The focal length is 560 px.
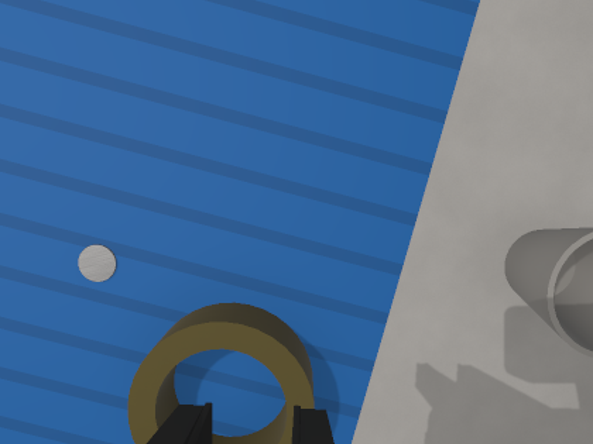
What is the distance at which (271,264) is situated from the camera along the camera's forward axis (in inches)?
14.18

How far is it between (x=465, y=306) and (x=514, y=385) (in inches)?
2.51

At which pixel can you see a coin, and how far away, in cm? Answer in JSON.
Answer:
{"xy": [98, 262], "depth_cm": 36.0}

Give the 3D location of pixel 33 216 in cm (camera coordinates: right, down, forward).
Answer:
(-16.7, -0.3, 36.0)

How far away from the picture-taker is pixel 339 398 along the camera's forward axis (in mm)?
367

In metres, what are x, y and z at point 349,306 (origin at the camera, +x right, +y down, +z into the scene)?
(0.034, 0.055, 0.362)

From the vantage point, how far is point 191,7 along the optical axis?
348 millimetres

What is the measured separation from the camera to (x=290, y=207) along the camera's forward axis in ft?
1.17

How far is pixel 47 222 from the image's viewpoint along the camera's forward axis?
36.0cm

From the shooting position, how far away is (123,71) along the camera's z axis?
1.153 ft

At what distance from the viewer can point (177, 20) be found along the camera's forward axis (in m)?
0.35

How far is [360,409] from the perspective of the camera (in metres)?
0.37
